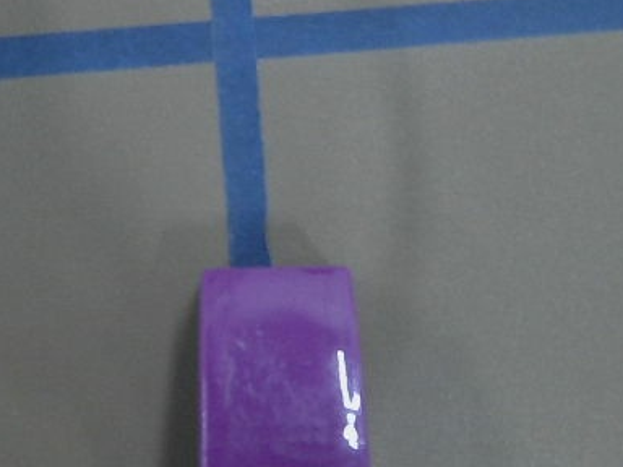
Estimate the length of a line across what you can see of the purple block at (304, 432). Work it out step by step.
Real size ≈ 3.0 cm
Edge pixels: (203, 432), (364, 432)
Apparent size = 364 - 203 = 161 px
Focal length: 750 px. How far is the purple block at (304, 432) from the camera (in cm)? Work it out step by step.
Distance from the camera = focal length × real size / apparent size = 750 × 3.0 / 161 = 14.0 cm
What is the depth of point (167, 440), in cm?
17.6
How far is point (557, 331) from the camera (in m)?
0.175
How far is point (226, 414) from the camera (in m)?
0.140
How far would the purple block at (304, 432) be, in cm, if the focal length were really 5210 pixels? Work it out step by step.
Distance from the camera = focal length × real size / apparent size = 5210 × 3.0 / 161 = 97.1 cm
